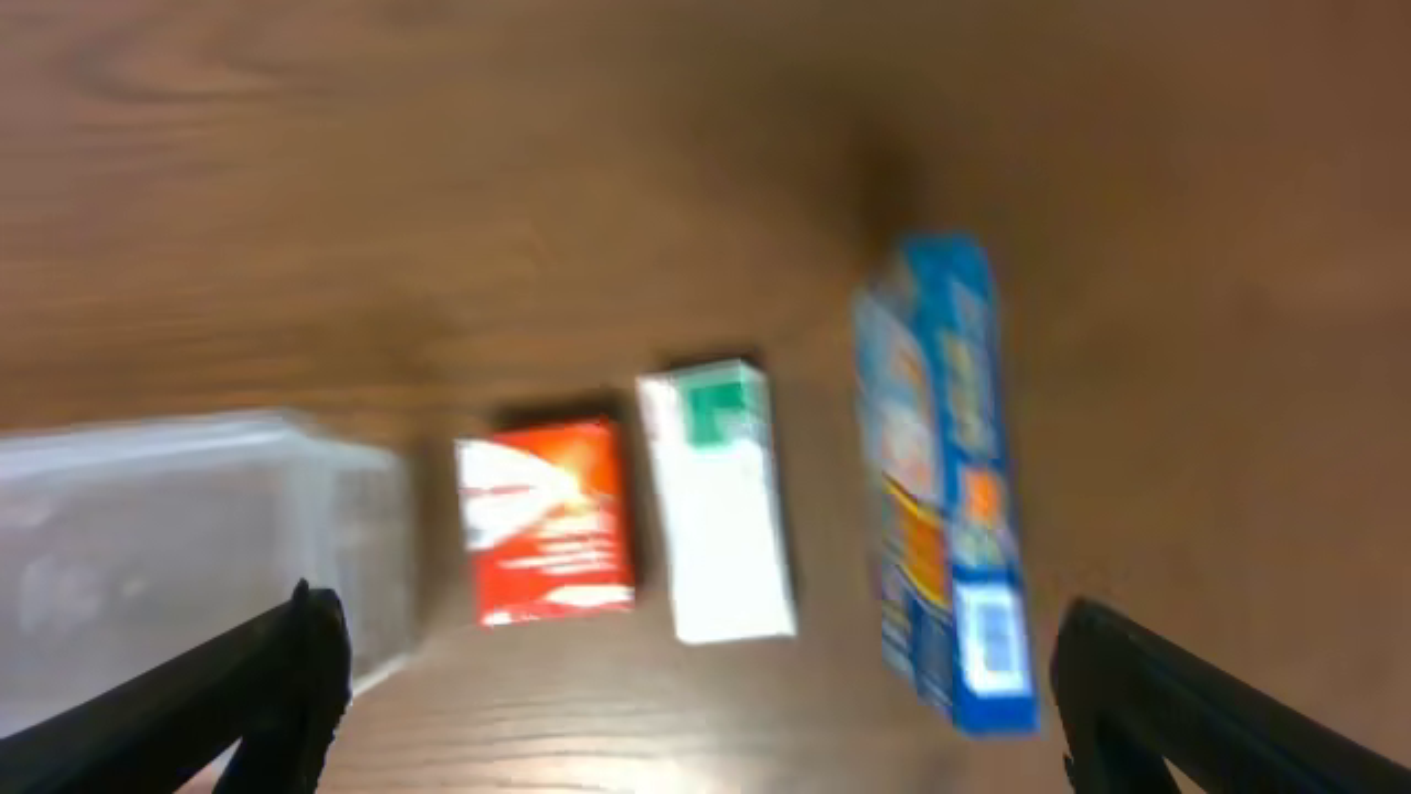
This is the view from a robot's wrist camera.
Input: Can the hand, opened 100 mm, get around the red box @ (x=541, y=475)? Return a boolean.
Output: True
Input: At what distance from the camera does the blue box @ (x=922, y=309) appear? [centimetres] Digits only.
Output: 25.2
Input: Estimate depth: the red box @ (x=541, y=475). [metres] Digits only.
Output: 0.324
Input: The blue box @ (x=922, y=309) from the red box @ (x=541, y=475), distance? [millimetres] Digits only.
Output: 179
